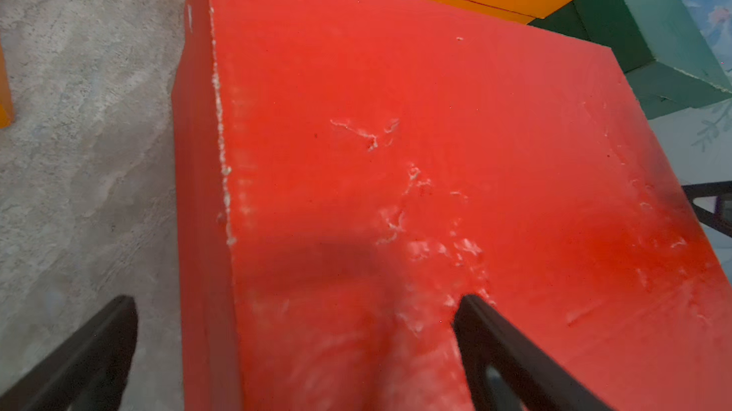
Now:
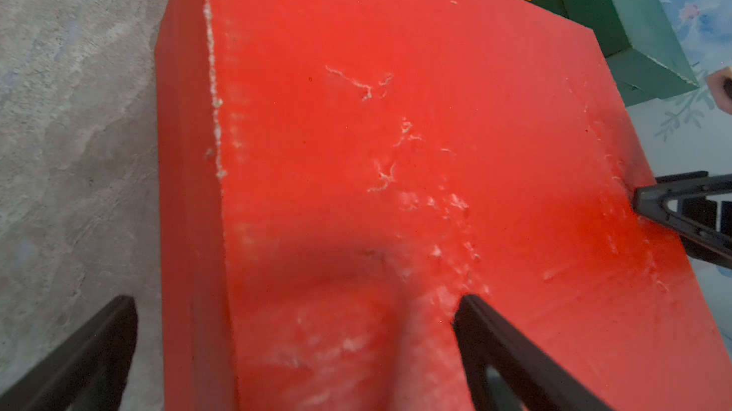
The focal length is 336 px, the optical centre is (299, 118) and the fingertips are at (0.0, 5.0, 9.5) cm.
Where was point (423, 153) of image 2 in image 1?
[433, 198]
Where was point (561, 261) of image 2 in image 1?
[585, 301]
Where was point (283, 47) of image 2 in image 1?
[290, 107]
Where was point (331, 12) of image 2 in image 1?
[336, 65]
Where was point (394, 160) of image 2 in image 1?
[402, 209]
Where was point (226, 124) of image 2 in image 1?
[234, 191]
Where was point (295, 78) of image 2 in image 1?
[303, 137]
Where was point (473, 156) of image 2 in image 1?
[485, 197]
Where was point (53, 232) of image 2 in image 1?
[79, 278]
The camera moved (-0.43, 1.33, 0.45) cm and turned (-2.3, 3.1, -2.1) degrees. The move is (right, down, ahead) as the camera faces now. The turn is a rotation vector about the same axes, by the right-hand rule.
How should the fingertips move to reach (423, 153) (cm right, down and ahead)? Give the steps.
Same point in image 1: (433, 198)
Lens distortion: small, but non-square pixels can throw off triangulation
Estimated depth ≈ 13.1 cm
Right of the camera = (x - centre x) × depth / focal length = (423 - 299) × 13.1 / 336 = 4.8 cm
Down from the camera = (y - centre y) × depth / focal length = (153 - 118) × 13.1 / 336 = 1.4 cm
From the fingertips = (right, down, depth) - fingertips = (4.8, 1.4, 13.1) - (0.0, 5.0, 9.5) = (4.8, -3.6, 3.6) cm
Would the fingertips close on that exact spot? no
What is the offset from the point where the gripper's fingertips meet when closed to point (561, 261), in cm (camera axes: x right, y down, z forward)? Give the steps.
Same point in image 1: (585, 301)
Lens distortion: small, but non-square pixels can throw off triangulation
Estimated depth ≈ 15.7 cm
Right of the camera ≈ 12.3 cm
Down from the camera ≈ 6.3 cm
From the fingertips = (right, down, depth) - fingertips = (12.3, 6.3, 15.7) - (0.0, 5.0, 9.5) = (12.3, 1.3, 6.2) cm
Would the fingertips close on that exact spot? no
